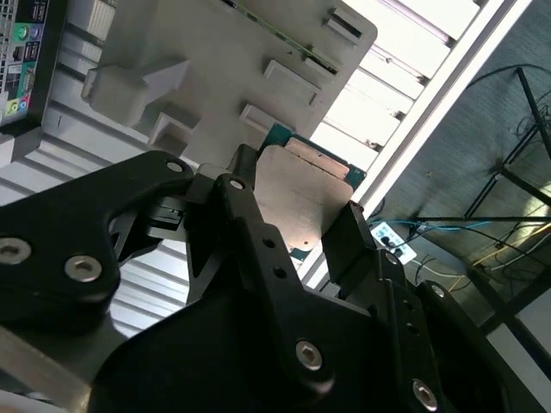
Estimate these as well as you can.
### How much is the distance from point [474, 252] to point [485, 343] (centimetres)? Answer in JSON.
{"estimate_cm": 150.7}

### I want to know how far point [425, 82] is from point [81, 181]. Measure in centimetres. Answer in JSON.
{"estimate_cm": 34.6}

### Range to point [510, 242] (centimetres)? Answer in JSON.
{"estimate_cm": 137.3}

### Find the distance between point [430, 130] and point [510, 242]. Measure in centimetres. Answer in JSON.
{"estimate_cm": 130.9}

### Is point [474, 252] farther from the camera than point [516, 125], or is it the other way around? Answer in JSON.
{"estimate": "point [474, 252]"}

